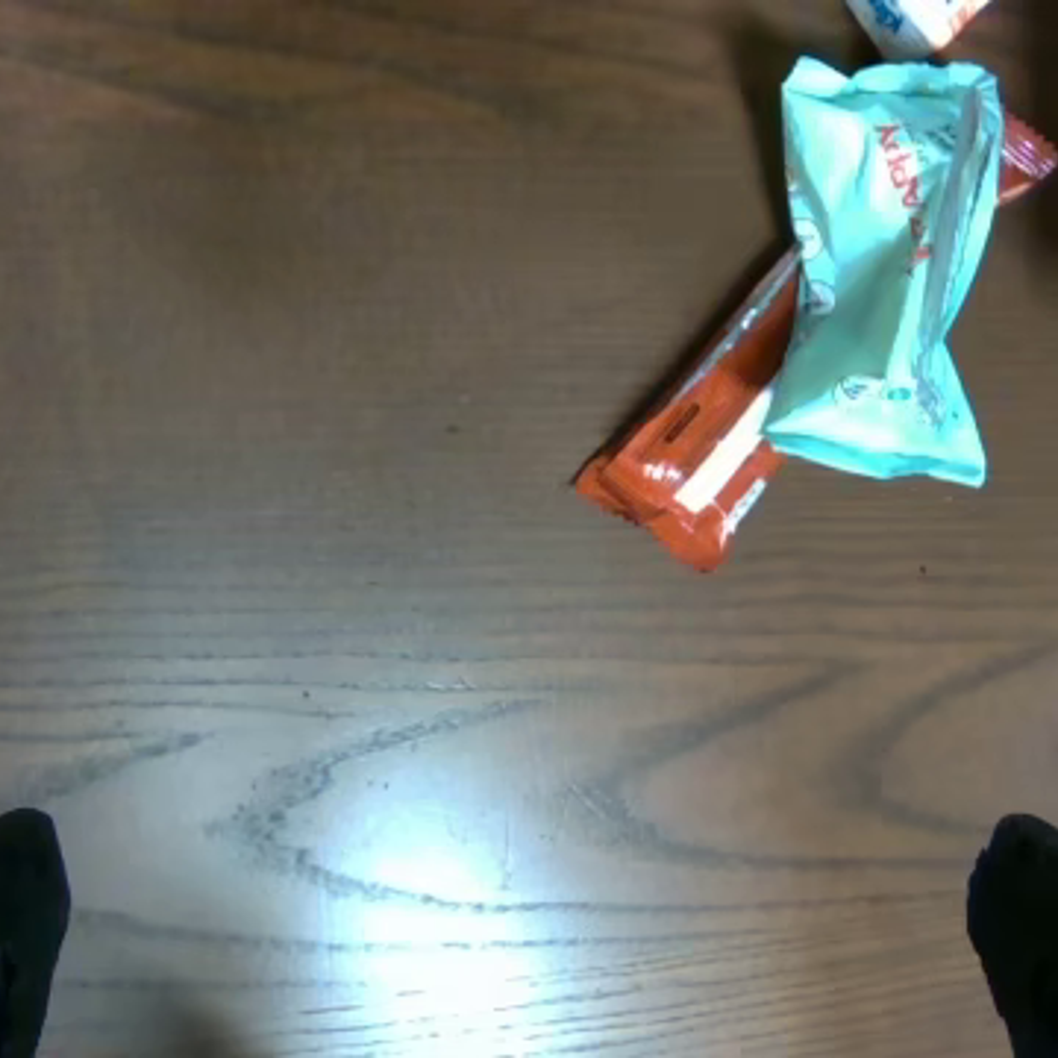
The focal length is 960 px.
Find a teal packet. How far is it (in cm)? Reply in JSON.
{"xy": [894, 130], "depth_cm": 26.2}
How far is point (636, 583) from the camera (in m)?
0.314
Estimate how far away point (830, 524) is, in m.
0.325
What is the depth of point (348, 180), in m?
0.281
